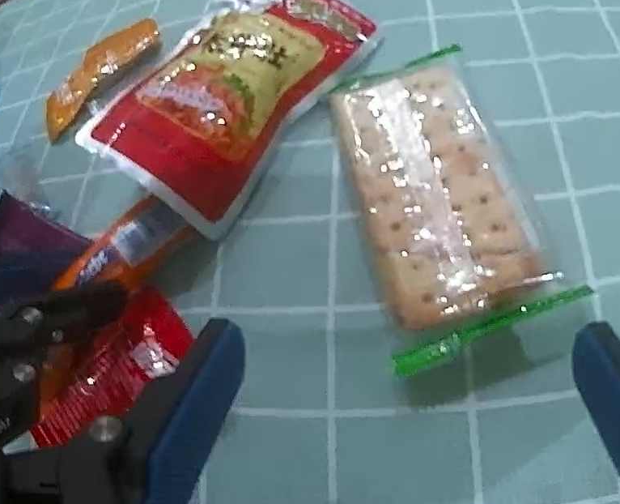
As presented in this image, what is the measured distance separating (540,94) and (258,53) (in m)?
0.122

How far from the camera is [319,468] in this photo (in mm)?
149

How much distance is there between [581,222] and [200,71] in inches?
6.37

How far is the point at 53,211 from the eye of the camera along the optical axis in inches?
9.26

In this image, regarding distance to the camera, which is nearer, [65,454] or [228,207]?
[65,454]

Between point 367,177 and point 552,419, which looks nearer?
point 552,419

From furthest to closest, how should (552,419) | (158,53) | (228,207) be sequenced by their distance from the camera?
(158,53)
(228,207)
(552,419)

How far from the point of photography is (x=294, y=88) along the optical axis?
0.669ft

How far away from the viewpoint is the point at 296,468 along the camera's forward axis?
5.96 inches

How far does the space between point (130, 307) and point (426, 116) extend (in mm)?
139

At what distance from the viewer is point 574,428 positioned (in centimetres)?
13.1

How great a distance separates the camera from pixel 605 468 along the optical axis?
0.122m

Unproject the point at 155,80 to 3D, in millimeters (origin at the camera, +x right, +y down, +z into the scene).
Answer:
(-68, -70, 195)

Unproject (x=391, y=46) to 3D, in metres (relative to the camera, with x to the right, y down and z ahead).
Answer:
(0.037, -0.098, 0.221)

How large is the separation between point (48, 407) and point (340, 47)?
20.2cm

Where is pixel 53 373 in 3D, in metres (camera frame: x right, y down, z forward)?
(-0.104, 0.050, 0.176)

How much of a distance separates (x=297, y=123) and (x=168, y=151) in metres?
0.061

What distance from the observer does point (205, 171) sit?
0.186 meters

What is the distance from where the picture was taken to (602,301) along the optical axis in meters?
0.144

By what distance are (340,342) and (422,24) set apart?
15.9 cm

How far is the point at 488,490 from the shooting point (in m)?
0.131

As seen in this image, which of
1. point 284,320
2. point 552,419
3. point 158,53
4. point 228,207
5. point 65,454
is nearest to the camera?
point 65,454

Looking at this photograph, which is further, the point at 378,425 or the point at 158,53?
the point at 158,53
